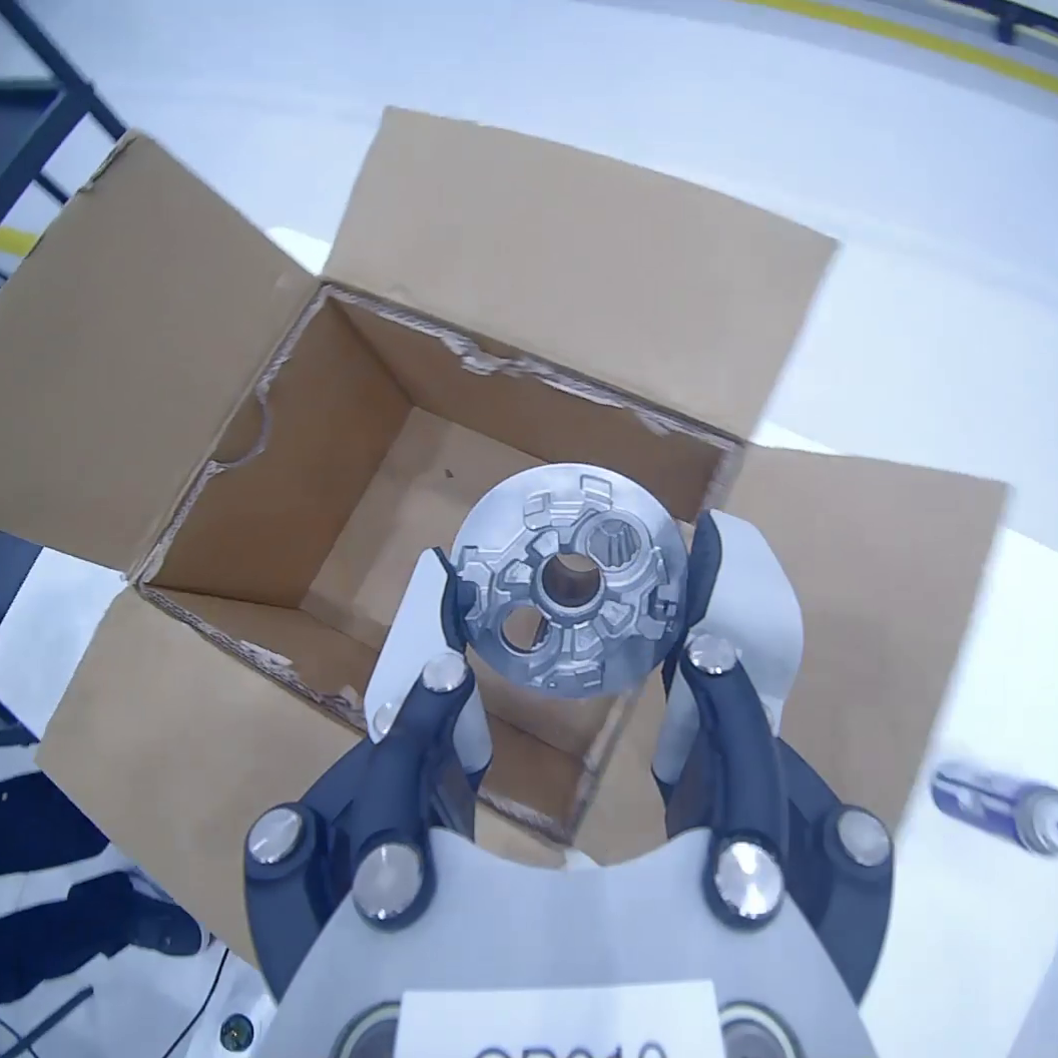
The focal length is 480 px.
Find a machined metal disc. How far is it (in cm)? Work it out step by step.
Position in the image: (564, 643)
Opposite edges: (568, 463), (568, 698)
Span in the image = 698 − 463 = 235 px
True span ≈ 5.6 cm
Depth = focal length × true span / span in the image = 480 × 5.6 / 235 = 11.4 cm
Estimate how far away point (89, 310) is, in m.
0.234
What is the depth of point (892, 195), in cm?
122.5
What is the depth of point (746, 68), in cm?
140.3
